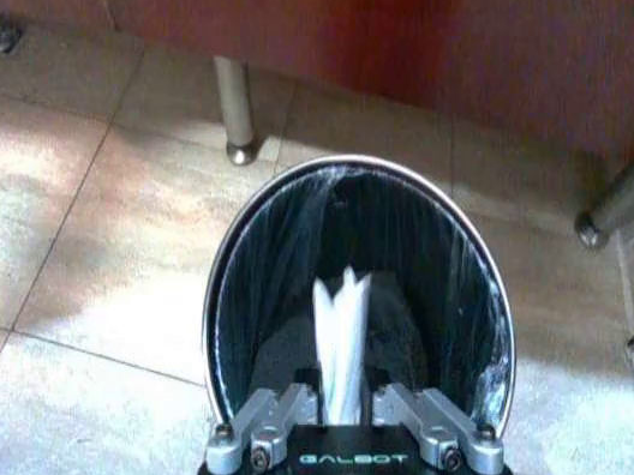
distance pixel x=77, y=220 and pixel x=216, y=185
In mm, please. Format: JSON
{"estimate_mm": 223}
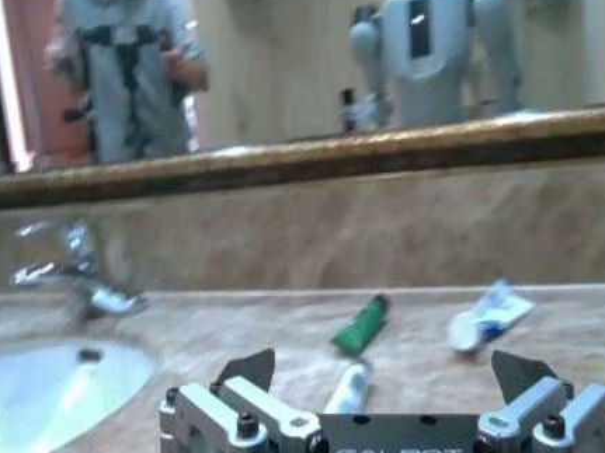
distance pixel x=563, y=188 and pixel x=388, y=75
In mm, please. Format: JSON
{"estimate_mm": 986}
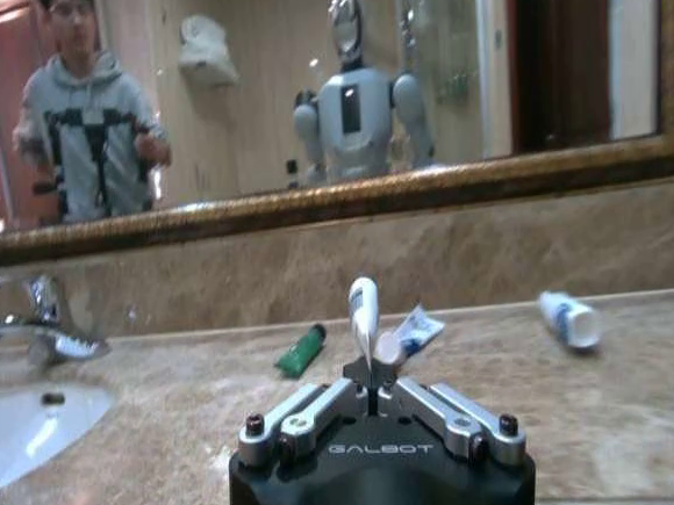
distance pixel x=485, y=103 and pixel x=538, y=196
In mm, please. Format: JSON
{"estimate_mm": 1634}
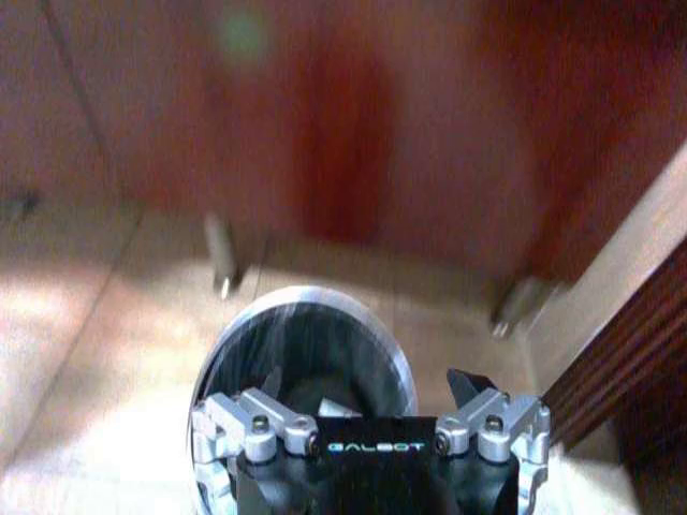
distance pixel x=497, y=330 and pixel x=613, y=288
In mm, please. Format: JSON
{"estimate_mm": 265}
